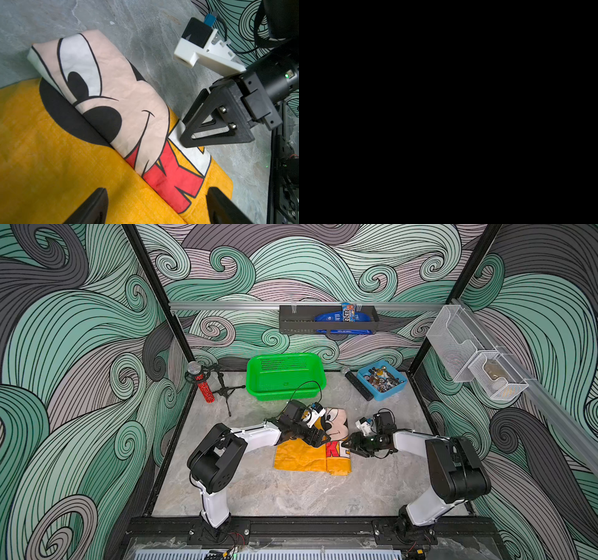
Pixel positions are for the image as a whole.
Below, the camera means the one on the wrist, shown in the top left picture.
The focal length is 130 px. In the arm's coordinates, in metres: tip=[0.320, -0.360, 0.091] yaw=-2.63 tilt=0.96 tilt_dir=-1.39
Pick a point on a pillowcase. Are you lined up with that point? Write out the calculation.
Pillowcase: at (33, 162)
Where the gripper would land, going straight down: (133, 188)
Gap right in the image ≈ -0.096 m
Gap up in the image ≈ 0.022 m
Image right, in the arm's axes = (cos(yaw), sin(yaw)) = (cos(-2.63), sin(-2.63)) = (-0.872, -0.490)
Image up, in the arm's axes = (-sin(yaw), cos(yaw)) = (0.490, -0.872)
Move = gap right × image right + gap up × image up = -0.096 × (-0.872, -0.490) + 0.022 × (0.490, -0.872) = (0.094, 0.028) m
Target = tip + move = (0.320, -0.360) + (0.094, 0.028) = (0.414, -0.332) m
Length of the move = √(0.094² + 0.028²) = 0.098 m
Lined up (within 0.02 m)? 0.098 ≥ 0.02, so no
